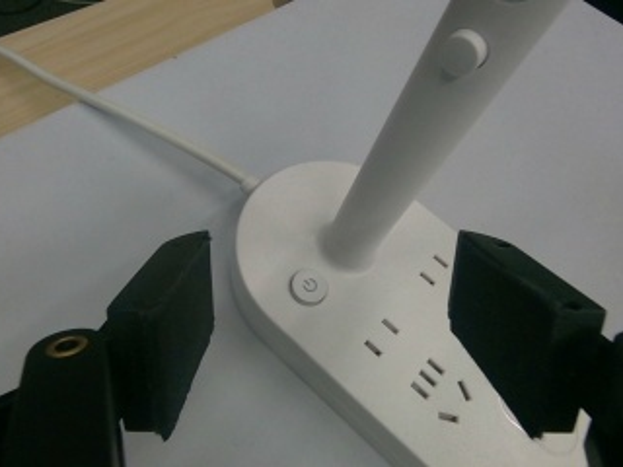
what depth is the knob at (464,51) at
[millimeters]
92 mm.

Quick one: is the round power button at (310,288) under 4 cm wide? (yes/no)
Yes.

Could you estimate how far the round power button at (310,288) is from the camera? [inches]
7 in.

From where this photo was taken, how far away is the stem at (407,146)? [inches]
5 in.

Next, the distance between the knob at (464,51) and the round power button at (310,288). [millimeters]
111 mm.

